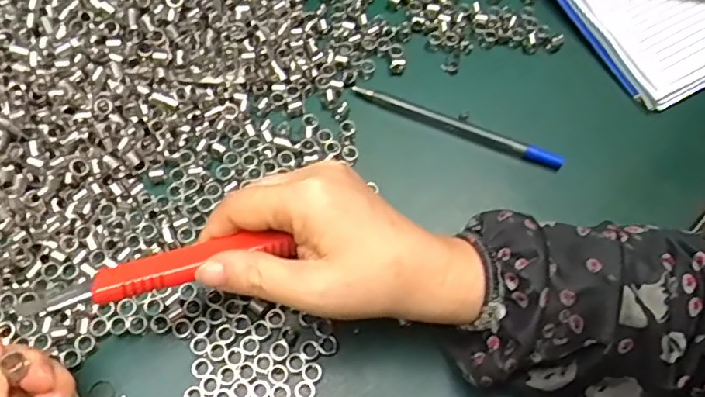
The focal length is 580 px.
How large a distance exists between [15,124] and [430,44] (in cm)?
27.1

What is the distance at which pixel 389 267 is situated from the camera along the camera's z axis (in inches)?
9.93

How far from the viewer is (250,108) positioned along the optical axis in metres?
0.377

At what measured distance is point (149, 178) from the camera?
0.351 meters

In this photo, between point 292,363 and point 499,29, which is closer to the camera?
point 292,363

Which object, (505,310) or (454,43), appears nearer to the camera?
(505,310)

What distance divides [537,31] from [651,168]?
12.3cm

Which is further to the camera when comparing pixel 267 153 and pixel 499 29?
pixel 499 29

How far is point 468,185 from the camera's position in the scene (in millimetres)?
381

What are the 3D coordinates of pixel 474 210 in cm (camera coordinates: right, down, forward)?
(7.7, 0.8, 37.4)

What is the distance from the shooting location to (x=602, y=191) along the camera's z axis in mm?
389

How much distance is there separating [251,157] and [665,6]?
1.035 ft

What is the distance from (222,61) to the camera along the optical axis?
0.376 m

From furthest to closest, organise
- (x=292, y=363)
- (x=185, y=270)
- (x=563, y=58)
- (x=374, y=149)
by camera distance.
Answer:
1. (x=563, y=58)
2. (x=374, y=149)
3. (x=292, y=363)
4. (x=185, y=270)

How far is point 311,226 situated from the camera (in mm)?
247

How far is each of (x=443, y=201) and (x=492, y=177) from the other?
3.7 centimetres

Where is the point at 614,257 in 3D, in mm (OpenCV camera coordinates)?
(125, 28, 282)

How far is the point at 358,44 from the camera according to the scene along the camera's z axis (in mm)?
407

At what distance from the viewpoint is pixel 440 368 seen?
0.321 m

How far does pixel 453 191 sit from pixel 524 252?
11.4cm

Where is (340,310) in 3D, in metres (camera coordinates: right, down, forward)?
(-0.005, 0.048, 0.248)

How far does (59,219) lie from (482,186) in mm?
258

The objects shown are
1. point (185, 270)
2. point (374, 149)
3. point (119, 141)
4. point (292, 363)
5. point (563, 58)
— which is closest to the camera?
point (185, 270)
